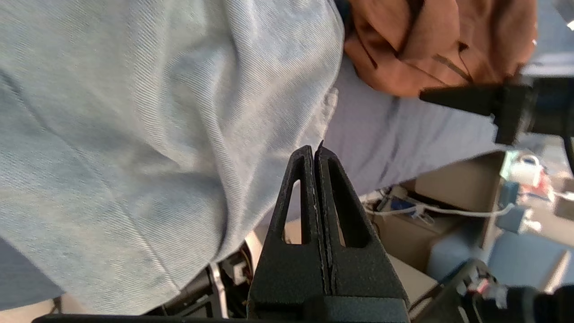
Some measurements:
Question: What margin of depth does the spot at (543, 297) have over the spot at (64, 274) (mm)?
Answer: 242

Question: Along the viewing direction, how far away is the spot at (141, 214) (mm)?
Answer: 174

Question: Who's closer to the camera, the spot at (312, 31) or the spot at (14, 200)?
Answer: spot at (14, 200)

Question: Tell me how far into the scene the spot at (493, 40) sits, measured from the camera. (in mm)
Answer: 340

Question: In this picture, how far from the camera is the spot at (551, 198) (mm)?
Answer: 1063

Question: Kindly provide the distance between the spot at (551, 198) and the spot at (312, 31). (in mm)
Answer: 1309

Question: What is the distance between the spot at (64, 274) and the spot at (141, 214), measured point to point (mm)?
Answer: 47

